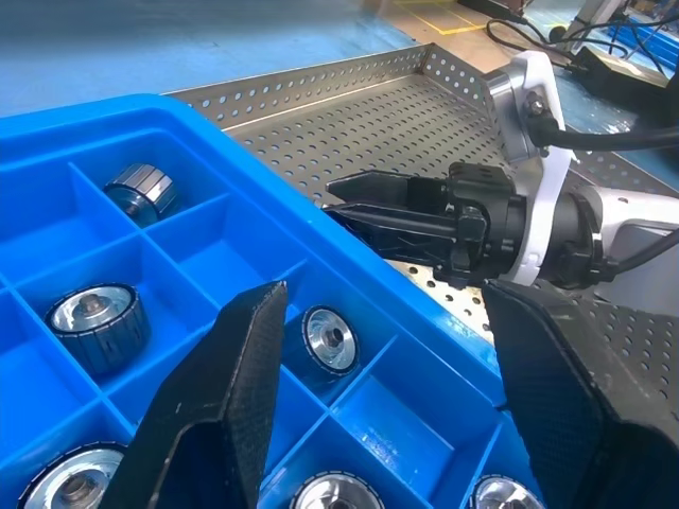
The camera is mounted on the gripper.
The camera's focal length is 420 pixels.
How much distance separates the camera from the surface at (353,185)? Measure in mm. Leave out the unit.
258
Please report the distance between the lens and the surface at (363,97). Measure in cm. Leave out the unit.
45.5
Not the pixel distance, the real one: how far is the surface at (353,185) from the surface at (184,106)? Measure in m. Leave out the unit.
0.108
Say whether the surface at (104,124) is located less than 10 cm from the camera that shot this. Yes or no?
No.
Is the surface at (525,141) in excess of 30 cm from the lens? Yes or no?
No.
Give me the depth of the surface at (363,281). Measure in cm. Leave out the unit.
19.3
